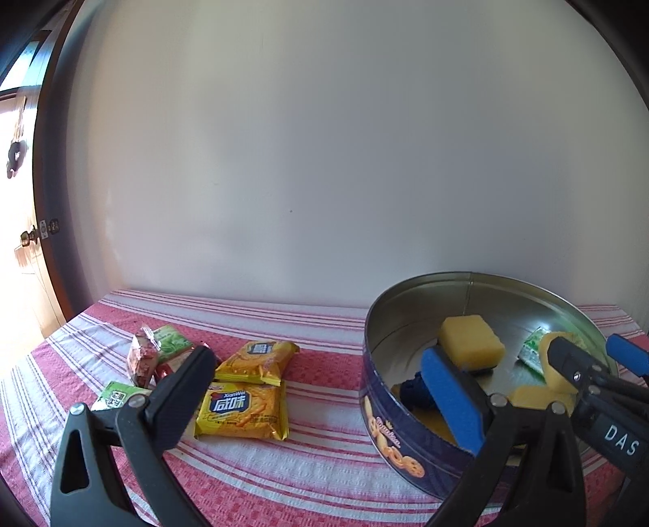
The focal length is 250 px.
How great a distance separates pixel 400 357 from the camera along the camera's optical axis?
24.0 centimetres

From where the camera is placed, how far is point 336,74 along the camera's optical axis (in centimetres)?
23.9

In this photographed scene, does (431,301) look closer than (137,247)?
Yes

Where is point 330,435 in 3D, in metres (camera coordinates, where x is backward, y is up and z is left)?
(-0.166, -0.124, -0.010)

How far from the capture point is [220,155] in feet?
1.032

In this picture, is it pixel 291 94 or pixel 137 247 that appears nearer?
pixel 291 94

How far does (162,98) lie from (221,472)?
0.531 m

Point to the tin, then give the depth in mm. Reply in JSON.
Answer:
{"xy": [377, 425], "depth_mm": 144}

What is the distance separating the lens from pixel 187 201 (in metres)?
0.355

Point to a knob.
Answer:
(30, 235)

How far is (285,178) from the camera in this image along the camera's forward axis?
1.018ft

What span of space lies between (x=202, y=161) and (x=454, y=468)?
0.443 m

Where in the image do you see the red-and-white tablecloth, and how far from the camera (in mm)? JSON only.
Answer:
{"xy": [324, 478], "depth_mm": 130}

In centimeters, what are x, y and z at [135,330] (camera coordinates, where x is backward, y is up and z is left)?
(-30.4, -8.3, 28.5)

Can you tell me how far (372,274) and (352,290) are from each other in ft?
0.122

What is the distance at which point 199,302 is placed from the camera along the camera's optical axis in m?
0.388

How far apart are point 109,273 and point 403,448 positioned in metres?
0.716

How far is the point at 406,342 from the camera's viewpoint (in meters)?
0.257

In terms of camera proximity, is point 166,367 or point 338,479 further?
point 166,367

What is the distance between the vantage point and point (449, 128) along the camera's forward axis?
0.236 metres
